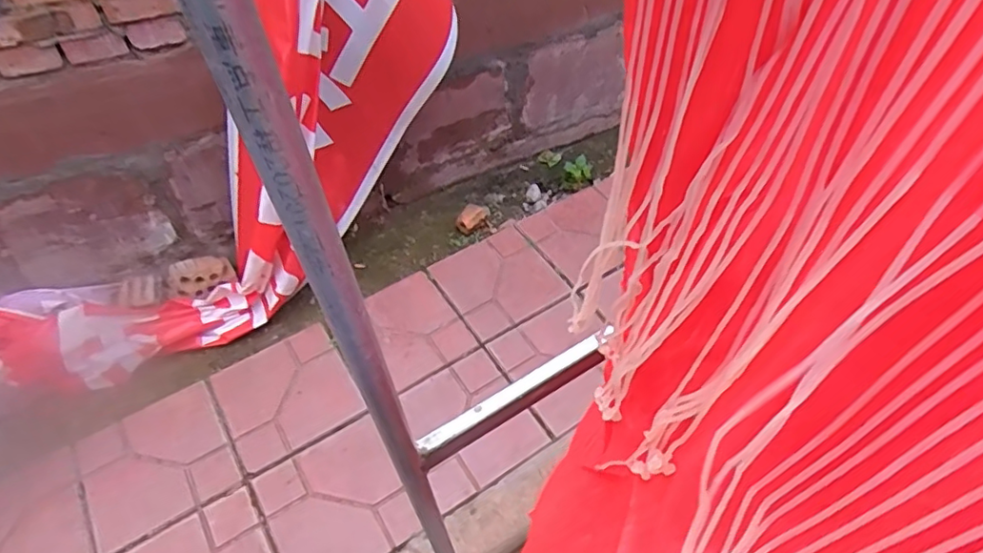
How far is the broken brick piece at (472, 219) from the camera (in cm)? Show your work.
Opposite edges: (456, 218), (488, 218)
Real size: about 9.5 cm
Size in pixels = 488 - 456 = 32 px
Focal length: about 570 px
Depth = focal length * real size / size in pixels = 570 * 9.5 / 32 = 169.2 cm
